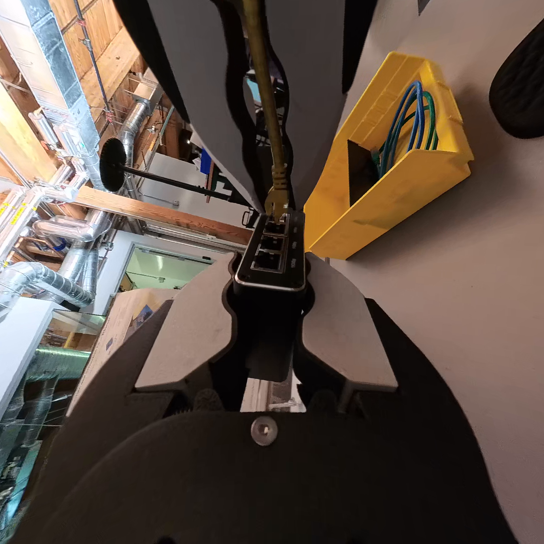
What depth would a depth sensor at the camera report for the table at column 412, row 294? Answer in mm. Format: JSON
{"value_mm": 328}
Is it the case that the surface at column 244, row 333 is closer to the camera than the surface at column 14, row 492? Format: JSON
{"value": true}
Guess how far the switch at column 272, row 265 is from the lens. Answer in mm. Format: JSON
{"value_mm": 97}
